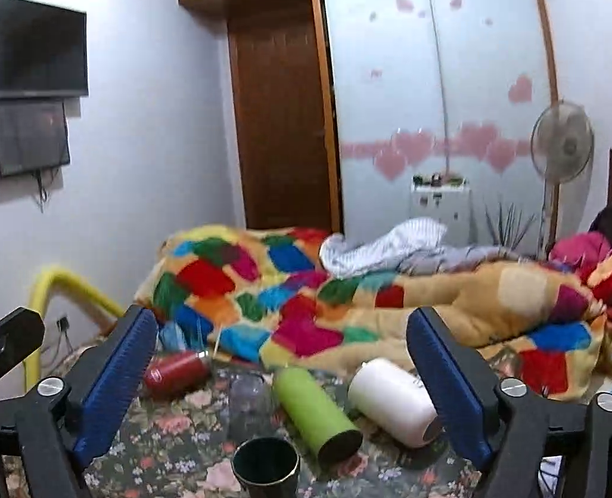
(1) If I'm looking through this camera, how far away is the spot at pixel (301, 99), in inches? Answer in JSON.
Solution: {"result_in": 109.1}
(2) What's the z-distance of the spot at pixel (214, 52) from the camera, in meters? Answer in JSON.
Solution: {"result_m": 2.698}
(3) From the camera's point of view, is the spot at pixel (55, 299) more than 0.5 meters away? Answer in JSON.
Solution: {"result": true}
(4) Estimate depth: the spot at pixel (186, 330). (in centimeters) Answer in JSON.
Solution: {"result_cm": 89.4}
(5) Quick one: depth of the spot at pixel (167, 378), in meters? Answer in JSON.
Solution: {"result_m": 0.548}
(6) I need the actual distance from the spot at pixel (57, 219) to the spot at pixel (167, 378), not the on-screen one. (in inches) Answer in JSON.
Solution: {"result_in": 47.8}
